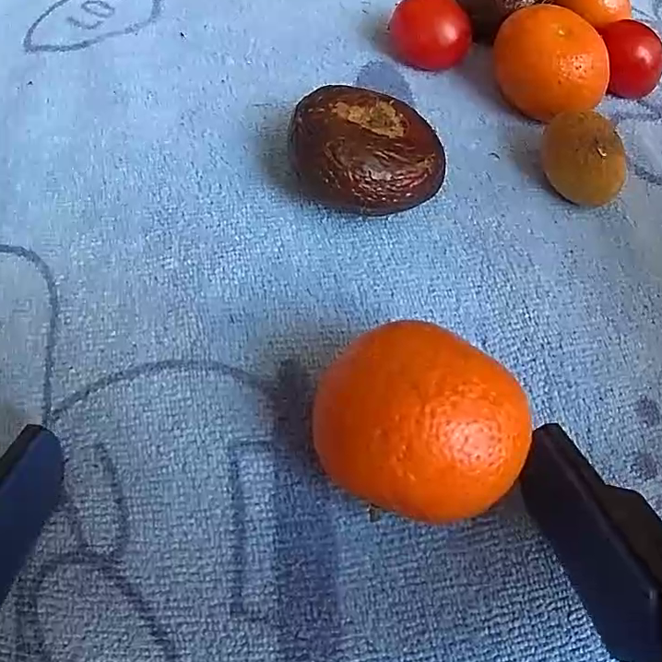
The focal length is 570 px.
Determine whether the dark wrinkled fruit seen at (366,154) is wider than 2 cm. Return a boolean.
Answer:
true
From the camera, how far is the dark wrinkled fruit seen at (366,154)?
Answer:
129 mm from the camera.
